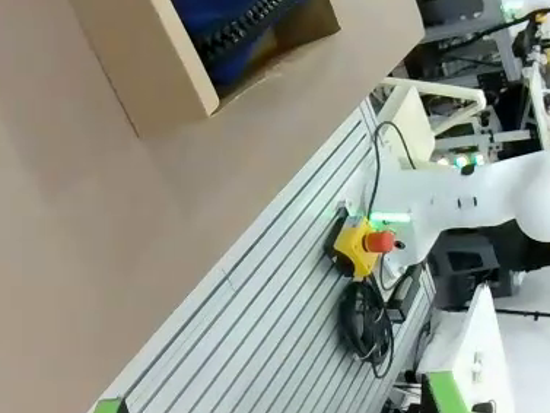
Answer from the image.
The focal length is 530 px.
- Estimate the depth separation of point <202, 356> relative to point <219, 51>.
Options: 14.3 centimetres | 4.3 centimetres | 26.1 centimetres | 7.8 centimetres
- 26.1 centimetres
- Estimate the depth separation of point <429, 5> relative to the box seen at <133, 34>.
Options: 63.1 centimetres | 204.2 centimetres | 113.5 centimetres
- 204.2 centimetres
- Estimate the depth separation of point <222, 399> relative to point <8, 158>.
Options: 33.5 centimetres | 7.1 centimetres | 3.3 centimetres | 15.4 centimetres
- 33.5 centimetres
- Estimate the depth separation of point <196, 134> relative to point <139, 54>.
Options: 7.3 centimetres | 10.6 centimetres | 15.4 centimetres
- 10.6 centimetres
